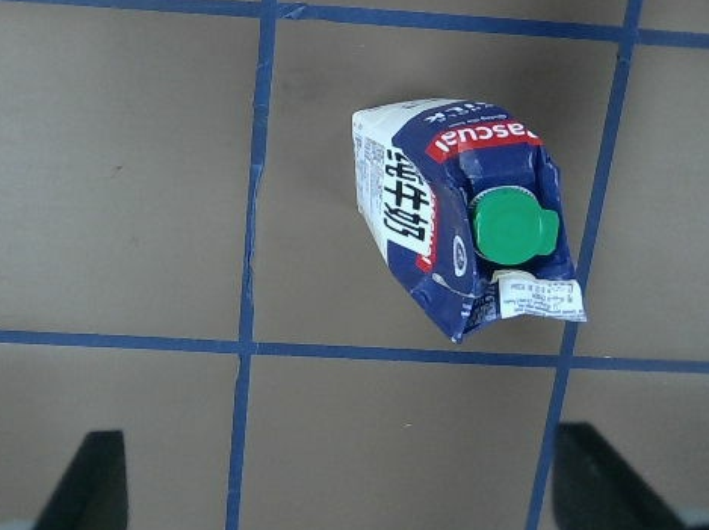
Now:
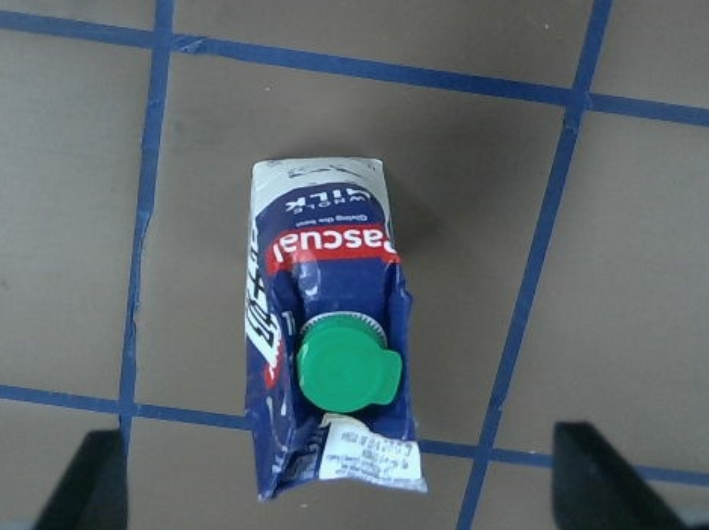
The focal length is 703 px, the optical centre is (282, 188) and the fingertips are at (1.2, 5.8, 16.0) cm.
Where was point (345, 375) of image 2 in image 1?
[514, 233]
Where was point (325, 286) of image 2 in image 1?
[486, 167]
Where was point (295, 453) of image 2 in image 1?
[477, 302]
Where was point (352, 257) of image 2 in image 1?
[504, 144]
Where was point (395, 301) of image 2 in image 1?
[545, 172]
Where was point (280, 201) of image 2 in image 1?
[416, 119]
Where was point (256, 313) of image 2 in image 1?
[399, 218]
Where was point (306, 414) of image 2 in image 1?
[481, 271]
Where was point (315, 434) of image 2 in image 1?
[488, 288]
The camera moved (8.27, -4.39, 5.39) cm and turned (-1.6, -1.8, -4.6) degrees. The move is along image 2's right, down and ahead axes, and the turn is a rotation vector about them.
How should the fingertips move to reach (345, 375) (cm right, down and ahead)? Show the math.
Match in image 1: (514, 233)
Lens distortion: small
Corrected for the turn = (514, 233) rotated by (1.6, 1.8, 4.6) degrees = (535, 233)
Disparity in x = 535 - 345 = 190 px
Pixels from centre = 535 - 282 = 253 px
Depth = (focal length · move right - pixels from centre · move ahead) / disparity = (703 · 8.27 - 253 · 5.39) / 190 = (5813.81 - 1363.67) / 190 = 4450.14 / 190 = 23.4 cm
Right of the camera = (x - centre x) · depth / focal length = (345 - 282) · 23.4 / 703 = 2.1 cm
Down from the camera = (y - centre y) · depth / focal length = (375 - 188) · 23.4 / 703 = 6.2 cm
Offset = (right, down, depth) - fingertips = (2.1, 6.2, 23.4) - (1.2, 5.8, 16.0) = (0.9, 0.4, 7.4) cm
Between the fingers? no
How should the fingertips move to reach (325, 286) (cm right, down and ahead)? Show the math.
Match in image 1: (486, 167)
Lens distortion: small
Corrected for the turn = (486, 167) rotated by (1.6, 1.8, 4.6) degrees = (512, 165)
Disparity in x = 512 - 325 = 187 px
Pixels from centre = 512 - 282 = 230 px
Depth = (focal length · move right - pixels from centre · move ahead) / disparity = (703 · 8.27 - 230 · 5.39) / 187 = (5813.81 - 1239.7) / 187 = 4574.11 / 187 = 24.5 cm
Right of the camera = (x - centre x) · depth / focal length = (325 - 282) · 24.5 / 703 = 1.5 cm
Down from the camera = (y - centre y) · depth / focal length = (286 - 188) · 24.5 / 703 = 3.4 cm
Offset = (right, down, depth) - fingertips = (1.5, 3.4, 24.5) - (1.2, 5.8, 16.0) = (0.3, -2.4, 8.5) cm
Between the fingers? no
